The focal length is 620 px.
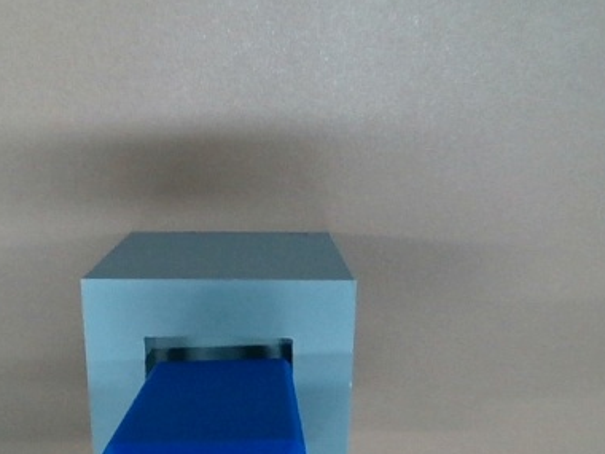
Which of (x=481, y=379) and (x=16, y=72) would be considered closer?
(x=16, y=72)

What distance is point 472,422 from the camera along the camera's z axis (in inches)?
11.73

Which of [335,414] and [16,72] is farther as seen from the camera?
[16,72]

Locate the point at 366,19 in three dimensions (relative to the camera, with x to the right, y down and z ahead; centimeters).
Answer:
(2.6, -8.5, 26.2)

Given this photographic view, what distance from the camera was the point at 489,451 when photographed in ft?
0.990

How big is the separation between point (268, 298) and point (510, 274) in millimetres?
137

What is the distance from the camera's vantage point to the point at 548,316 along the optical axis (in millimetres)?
291

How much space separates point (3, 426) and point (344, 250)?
0.185 metres

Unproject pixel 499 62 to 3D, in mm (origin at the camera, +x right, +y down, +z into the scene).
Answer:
(82, -68, 269)

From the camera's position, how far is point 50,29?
252 millimetres

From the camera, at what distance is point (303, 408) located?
20.5 centimetres

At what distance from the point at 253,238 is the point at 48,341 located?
0.110m

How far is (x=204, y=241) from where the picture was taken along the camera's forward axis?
25.4cm

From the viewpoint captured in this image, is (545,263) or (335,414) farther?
(545,263)

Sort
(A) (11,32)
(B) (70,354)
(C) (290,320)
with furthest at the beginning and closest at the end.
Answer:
(B) (70,354)
(A) (11,32)
(C) (290,320)

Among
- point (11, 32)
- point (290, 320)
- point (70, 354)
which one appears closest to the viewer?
point (290, 320)

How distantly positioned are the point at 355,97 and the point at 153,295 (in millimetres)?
126

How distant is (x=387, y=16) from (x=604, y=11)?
8.9 cm

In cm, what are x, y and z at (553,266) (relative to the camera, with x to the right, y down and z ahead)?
(11.3, 1.9, 28.7)

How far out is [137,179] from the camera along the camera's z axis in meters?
0.266

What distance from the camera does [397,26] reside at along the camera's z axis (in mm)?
263

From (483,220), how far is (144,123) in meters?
0.155

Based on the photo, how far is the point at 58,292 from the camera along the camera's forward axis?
0.890 ft
